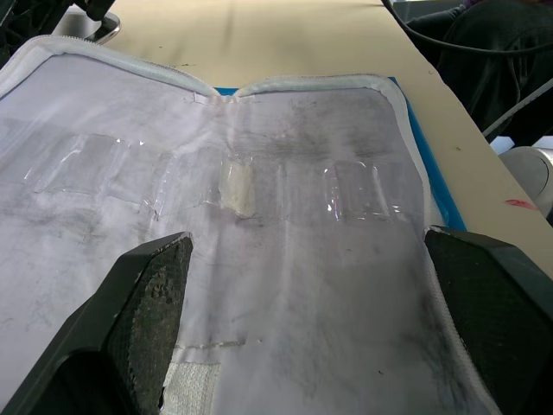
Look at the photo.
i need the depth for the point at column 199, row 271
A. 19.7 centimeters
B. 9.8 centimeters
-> B. 9.8 centimeters
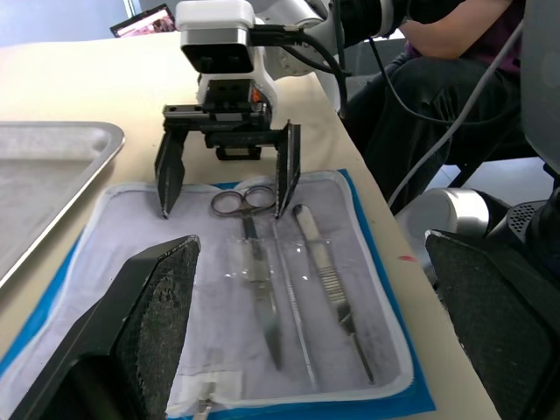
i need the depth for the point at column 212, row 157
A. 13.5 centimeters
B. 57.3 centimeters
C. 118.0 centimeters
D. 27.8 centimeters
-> D. 27.8 centimeters
